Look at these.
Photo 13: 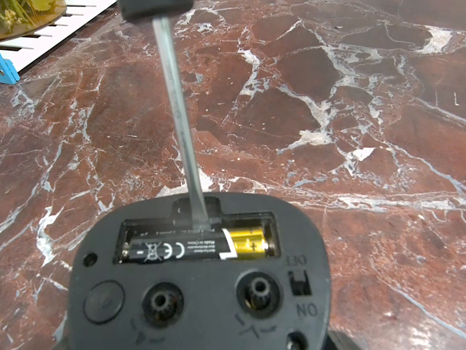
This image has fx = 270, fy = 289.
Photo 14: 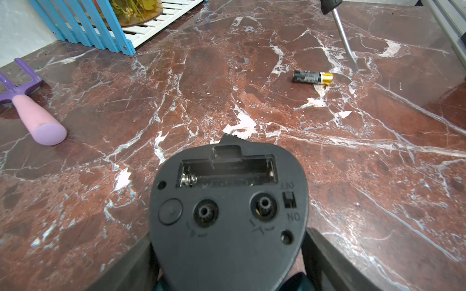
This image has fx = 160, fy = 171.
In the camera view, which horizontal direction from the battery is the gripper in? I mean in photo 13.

right

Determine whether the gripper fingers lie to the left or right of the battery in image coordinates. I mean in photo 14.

left

